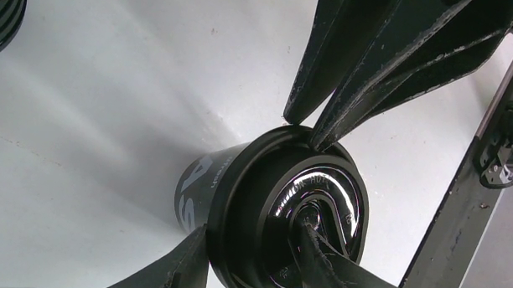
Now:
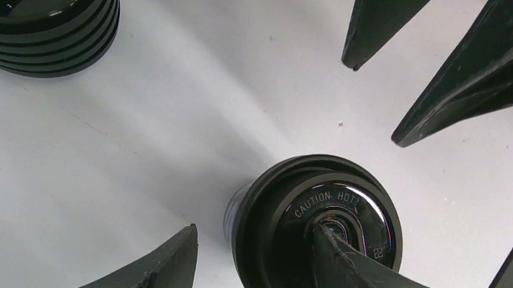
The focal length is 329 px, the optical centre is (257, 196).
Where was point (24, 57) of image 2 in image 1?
out of view
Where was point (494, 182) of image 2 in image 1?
[414, 174]
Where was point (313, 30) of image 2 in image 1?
[257, 23]
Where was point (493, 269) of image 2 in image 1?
[411, 251]
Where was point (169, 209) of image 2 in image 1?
[105, 227]
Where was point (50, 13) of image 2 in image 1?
out of view
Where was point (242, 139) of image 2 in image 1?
[185, 143]
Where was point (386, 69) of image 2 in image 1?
hidden
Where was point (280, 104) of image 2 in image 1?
[224, 104]
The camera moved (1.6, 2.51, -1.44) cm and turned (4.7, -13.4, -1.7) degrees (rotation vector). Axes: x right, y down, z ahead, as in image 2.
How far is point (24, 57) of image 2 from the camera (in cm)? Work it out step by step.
Same point in image 1: out of view, so can't triangulate
Estimated depth: about 16.6 cm
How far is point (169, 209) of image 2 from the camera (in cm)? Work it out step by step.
Same point in image 1: (105, 227)
Lens distortion: small
With the camera's turn undone = (105, 227) rotated by (-4.7, 13.4, 1.7) degrees = (189, 248)
Disparity in y = 248 - 209 = 39 px
Pixels from centre = 248 - 196 = 52 px
Depth = (focal length * move down - pixels from centre * move ahead) / disparity = (329 * 2.51 - 52 * (-1.44)) / 39 = (825.79 - (-74.88)) / 39 = 900.67 / 39 = 23.1 cm
